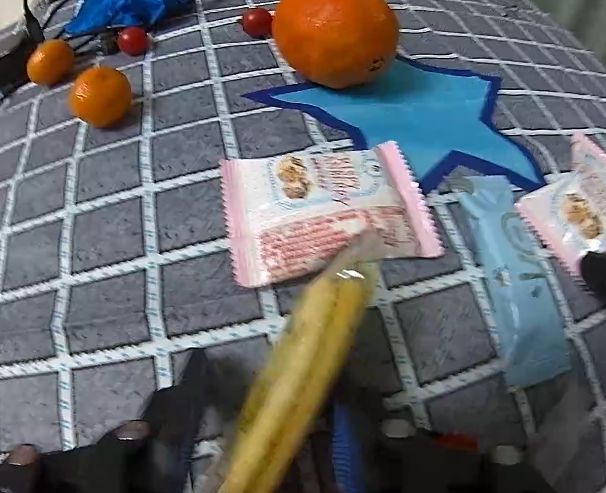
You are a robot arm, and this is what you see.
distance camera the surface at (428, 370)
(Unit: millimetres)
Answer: 124 millimeters
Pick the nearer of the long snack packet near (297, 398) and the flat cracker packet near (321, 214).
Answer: the long snack packet
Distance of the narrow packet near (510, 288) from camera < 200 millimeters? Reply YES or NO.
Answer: YES
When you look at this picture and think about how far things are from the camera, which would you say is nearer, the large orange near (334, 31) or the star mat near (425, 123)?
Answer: the large orange
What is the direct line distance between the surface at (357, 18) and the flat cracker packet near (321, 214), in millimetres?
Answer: 104 millimeters
